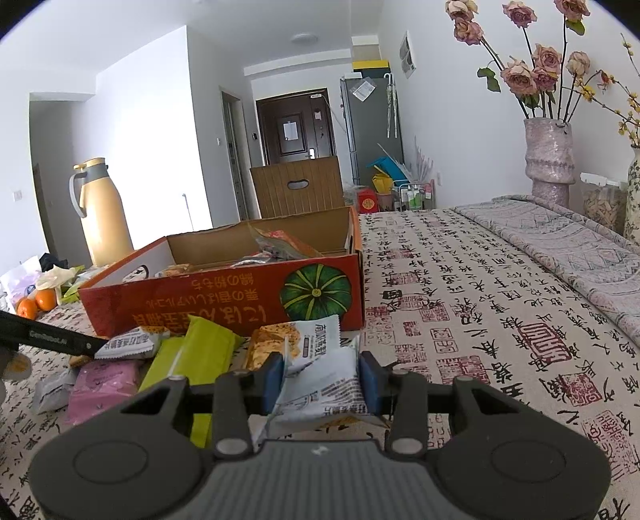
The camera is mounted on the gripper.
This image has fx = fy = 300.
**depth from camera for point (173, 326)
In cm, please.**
26.9

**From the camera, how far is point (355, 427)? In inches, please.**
5.6

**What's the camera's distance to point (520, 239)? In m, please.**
0.379

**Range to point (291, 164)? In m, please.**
1.232

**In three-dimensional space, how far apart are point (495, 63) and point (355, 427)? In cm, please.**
121.6

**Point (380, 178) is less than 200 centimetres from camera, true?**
No.

